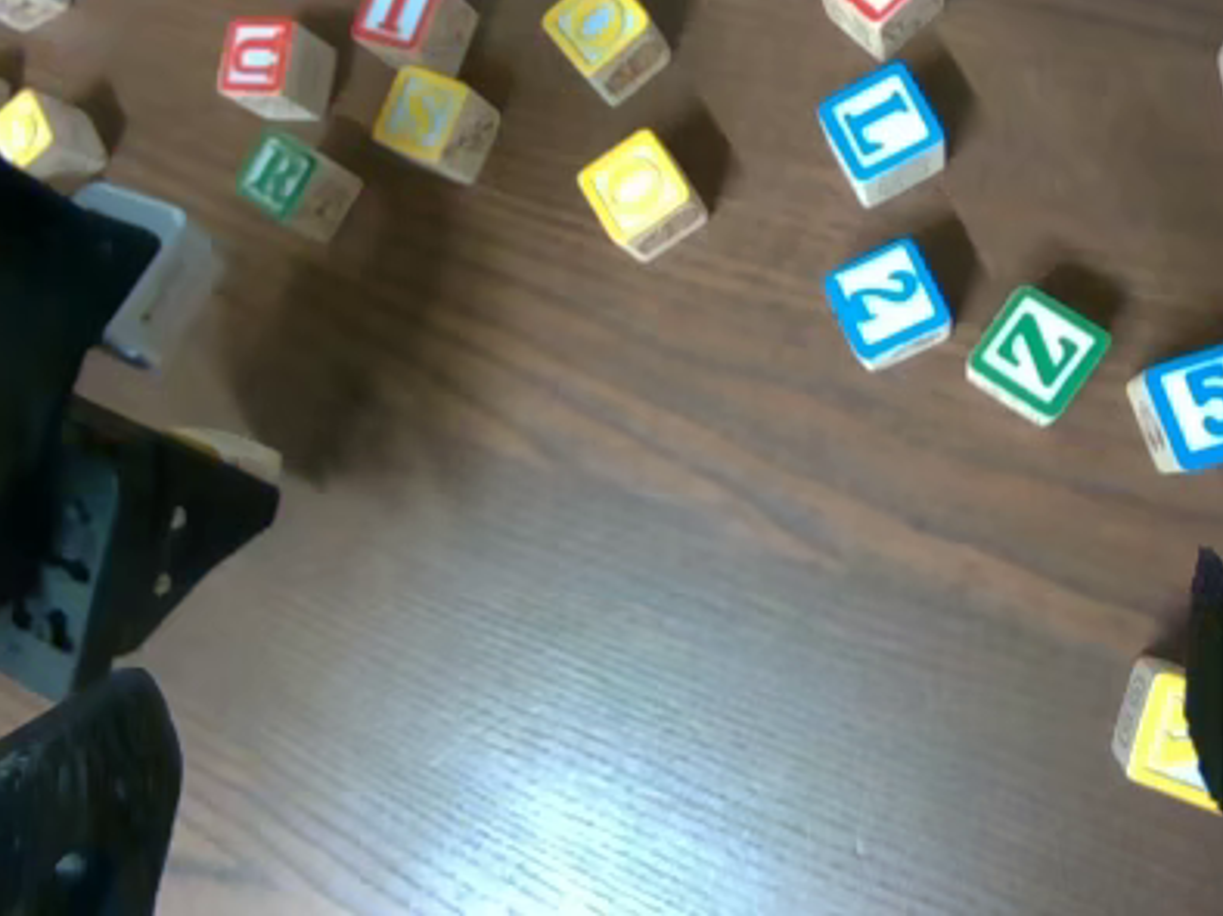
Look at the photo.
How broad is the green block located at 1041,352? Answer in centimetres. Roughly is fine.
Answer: 3 cm.
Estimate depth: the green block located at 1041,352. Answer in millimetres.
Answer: 290 mm.
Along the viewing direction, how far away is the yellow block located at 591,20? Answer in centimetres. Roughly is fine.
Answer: 35 cm.
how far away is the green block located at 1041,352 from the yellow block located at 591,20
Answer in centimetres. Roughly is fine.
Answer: 18 cm.
